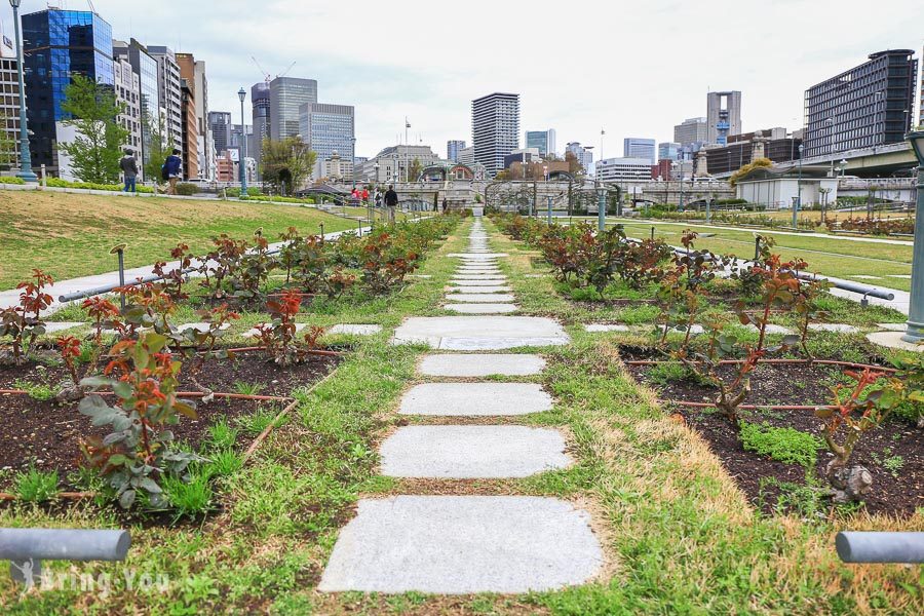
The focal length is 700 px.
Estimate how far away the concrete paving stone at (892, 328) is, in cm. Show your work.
Edge pixels: (878, 325), (906, 328)
Actual span: about 27.2 cm
Apparent span = sqrt((906 - 878)^2 + (328 - 325)^2) = 28 px
Distance = focal length * actual span / apparent span = 700 * 27.2 / 28 = 680.0 cm
